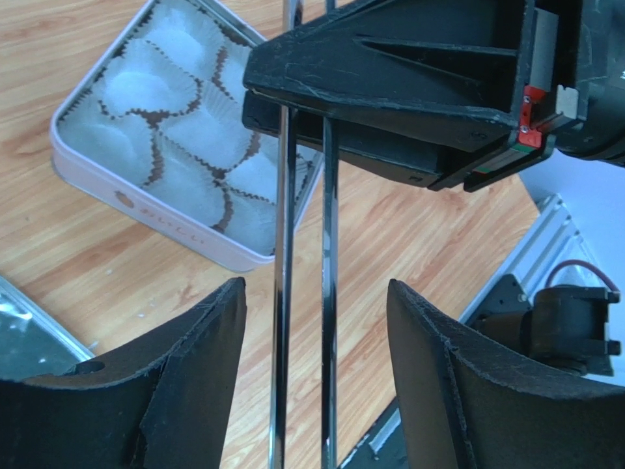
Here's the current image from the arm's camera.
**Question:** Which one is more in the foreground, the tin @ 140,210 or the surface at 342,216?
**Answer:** the tin @ 140,210

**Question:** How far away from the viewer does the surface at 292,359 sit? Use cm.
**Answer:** 37.6 centimeters

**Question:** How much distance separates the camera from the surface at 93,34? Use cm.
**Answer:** 35.2 centimeters

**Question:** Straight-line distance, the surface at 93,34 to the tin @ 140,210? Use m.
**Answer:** 0.162 meters

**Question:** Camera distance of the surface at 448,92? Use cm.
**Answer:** 13.1 centimeters

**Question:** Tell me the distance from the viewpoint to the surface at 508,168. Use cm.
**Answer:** 14.4 centimeters

